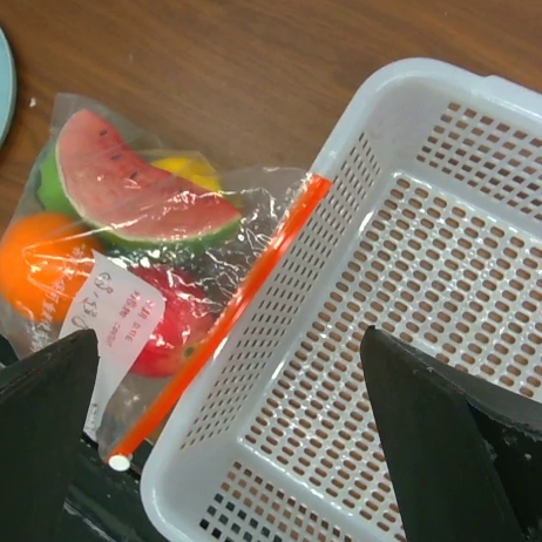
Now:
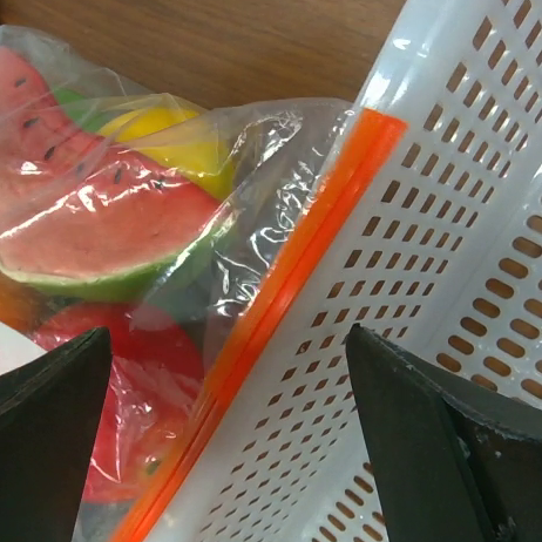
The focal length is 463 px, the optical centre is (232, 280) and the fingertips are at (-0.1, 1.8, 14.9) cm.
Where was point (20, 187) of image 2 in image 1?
[118, 191]
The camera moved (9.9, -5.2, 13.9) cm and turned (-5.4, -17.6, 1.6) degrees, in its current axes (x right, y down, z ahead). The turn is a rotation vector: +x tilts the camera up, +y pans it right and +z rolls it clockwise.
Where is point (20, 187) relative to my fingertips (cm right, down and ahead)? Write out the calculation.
In image 1: (118, 191)
Lens distortion: small
With the camera's turn undone = (118, 191) rotated by (5.4, 17.6, -1.6) degrees = (259, 149)
Parallax in x = 259 - 20 = 239 px
Pixels from centre = 259 - 232 = 27 px
Depth = (focal length * move right - pixels from centre * move ahead) / parallax = (463 * 9.9 - 27 * 13.9) / 239 = (4583.7 - 375.3) / 239 = 4208.4 / 239 = 17.6 cm
Right of the camera = (x - centre x) * depth / focal length = (20 - 232) * 17.6 / 463 = -8.1 cm
Down from the camera = (y - centre y) * depth / focal length = (187 - 280) * 17.6 / 463 = -3.5 cm
From the fingertips = (right, down, depth) - fingertips = (-8.1, -3.5, 17.6) - (-0.1, 1.8, 14.9) = (-8.0, -5.3, 2.7) cm
Would the fingertips close on that exact spot? no
